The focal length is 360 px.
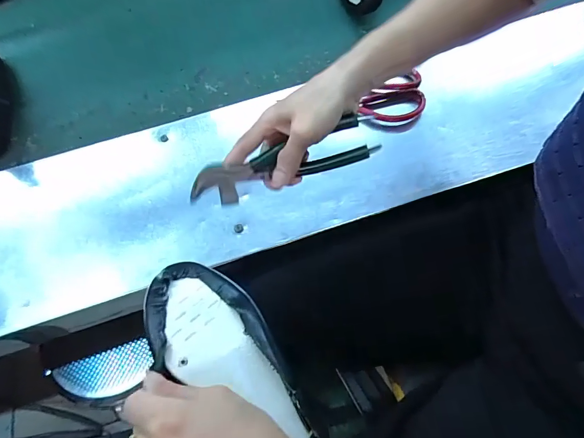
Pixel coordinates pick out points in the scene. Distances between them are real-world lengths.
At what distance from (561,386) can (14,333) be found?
56.8 centimetres

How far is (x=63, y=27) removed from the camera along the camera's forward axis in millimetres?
660

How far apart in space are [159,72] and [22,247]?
33.5 cm

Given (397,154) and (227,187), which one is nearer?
(227,187)

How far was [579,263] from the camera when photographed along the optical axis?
0.215m

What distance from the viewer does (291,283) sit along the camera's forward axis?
1.394ft

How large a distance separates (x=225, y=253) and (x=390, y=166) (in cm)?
23.6

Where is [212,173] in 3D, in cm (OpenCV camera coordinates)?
(-7.9, -4.7, 35.8)

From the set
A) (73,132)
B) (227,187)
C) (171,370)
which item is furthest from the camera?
(73,132)

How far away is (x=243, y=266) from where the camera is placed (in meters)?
0.433

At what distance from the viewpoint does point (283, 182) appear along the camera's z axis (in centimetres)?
34.6

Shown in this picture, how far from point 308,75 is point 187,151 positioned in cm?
23.3

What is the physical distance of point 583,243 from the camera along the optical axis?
20.8 centimetres

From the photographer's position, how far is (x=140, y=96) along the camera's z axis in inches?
22.66

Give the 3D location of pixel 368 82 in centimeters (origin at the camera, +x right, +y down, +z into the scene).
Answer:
(7.1, -12.7, 32.2)

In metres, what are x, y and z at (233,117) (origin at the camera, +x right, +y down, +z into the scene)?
(-0.084, -0.147, 0.510)

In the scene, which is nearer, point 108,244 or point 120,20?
point 108,244

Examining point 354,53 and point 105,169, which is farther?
point 105,169

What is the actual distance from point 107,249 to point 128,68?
1.102 ft

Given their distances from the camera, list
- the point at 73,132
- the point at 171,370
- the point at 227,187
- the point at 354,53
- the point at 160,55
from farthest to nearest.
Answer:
the point at 160,55 > the point at 73,132 > the point at 227,187 > the point at 354,53 > the point at 171,370

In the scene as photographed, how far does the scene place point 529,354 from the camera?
0.357 metres

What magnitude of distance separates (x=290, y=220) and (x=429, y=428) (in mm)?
285

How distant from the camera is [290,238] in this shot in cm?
43.8
